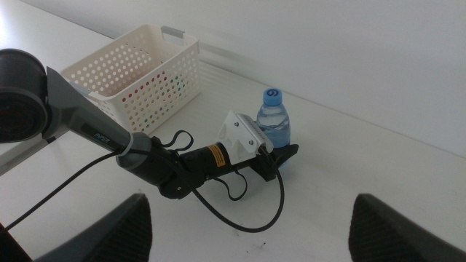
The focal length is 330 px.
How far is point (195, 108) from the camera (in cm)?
77.8
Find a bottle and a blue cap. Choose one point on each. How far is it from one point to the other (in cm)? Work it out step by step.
Bottle: at (272, 121), depth ≈ 55.2 cm
Blue cap: at (272, 94), depth ≈ 52.4 cm
Gap across the image ≈ 4.2 cm
Depth gap = 55.2 - 52.4 = 2.8 cm
Distance = √(gap across the image² + depth gap²) = √(4.2² + 2.8²) = 5.0 cm
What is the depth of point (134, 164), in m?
0.448
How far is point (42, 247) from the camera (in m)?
0.551
